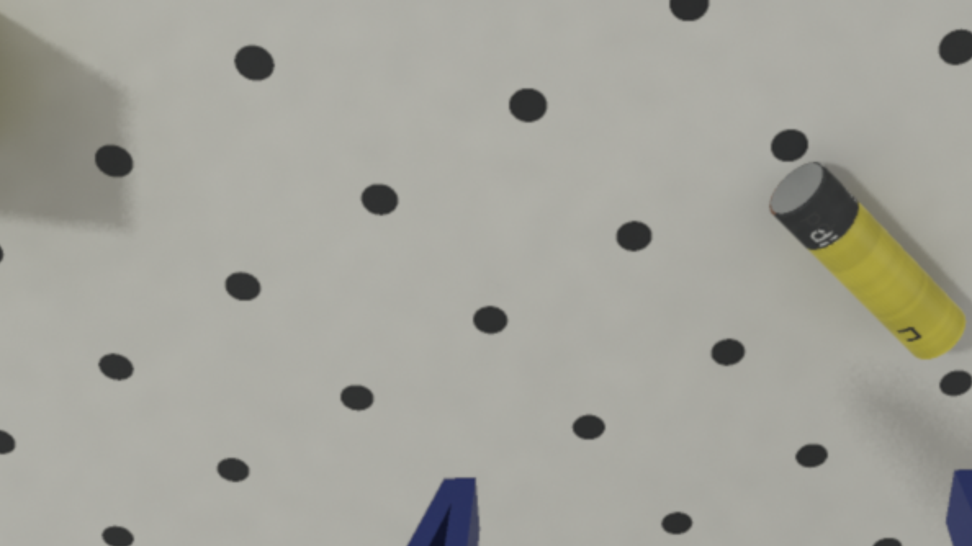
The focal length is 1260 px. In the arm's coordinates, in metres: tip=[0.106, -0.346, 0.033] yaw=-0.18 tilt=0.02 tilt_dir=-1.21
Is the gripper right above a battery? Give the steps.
Battery: pixel (868, 260)
Where the gripper would land: (665, 150)
Error right in the picture ~ 0.040 m
Error up in the picture ~ -0.018 m
Picture right, in the arm's axes = (cos(yaw), sin(yaw)) = (cos(-0.18), sin(-0.18)) = (0.984, -0.179)
Picture up, in the arm's axes = (-sin(yaw), cos(yaw)) = (0.179, 0.984)
Move = error right * picture right + error up * picture up = 0.040 * (0.984, -0.179) + (-0.018) * (0.179, 0.984) = (0.036, -0.025) m
Goal = tip + move = (0.106, -0.346) + (0.036, -0.025) = (0.142, -0.371) m
Distance to move = sqrt(0.036**2 + (-0.025)**2) = 0.044 m
Lined up (within 0.02 m)? 0.044 >= 0.02, so no
